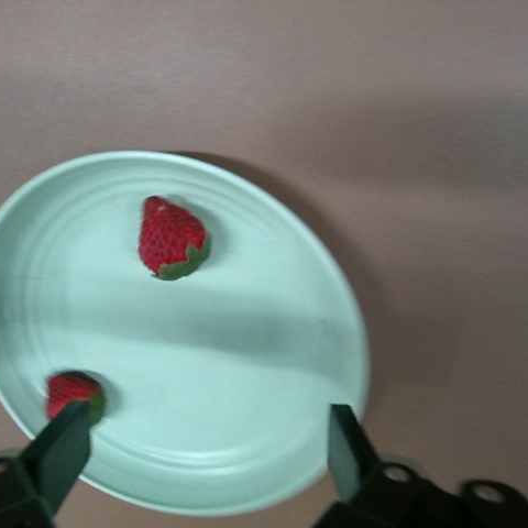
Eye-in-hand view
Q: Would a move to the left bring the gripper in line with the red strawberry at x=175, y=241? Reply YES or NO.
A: YES
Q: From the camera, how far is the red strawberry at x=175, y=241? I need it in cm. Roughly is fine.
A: 18 centimetres
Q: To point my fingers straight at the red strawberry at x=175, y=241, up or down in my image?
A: Up
